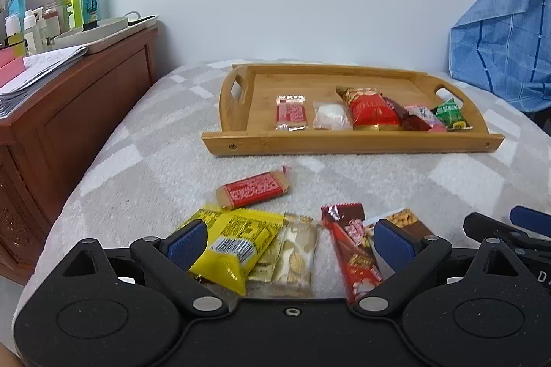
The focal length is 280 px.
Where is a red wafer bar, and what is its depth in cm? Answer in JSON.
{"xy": [254, 189], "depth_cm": 24.8}
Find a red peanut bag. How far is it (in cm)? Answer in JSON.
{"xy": [371, 110], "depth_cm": 32.0}
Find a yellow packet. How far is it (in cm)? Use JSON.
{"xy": [233, 248], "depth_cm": 18.2}
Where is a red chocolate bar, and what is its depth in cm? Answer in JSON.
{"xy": [354, 252], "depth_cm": 19.5}
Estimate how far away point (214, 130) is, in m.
0.35
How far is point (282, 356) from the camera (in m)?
0.04
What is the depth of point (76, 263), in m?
0.07
